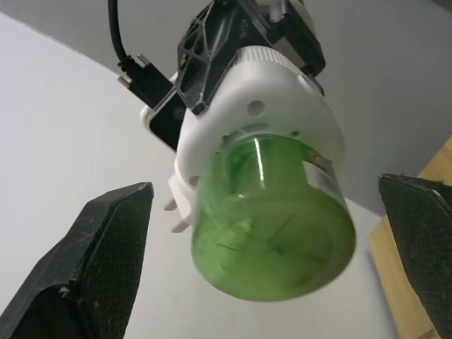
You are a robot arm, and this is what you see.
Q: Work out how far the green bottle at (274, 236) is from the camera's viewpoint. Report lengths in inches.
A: Approximately 3.6 inches.
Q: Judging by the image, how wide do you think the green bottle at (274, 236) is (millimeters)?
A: Just about 45 millimeters.
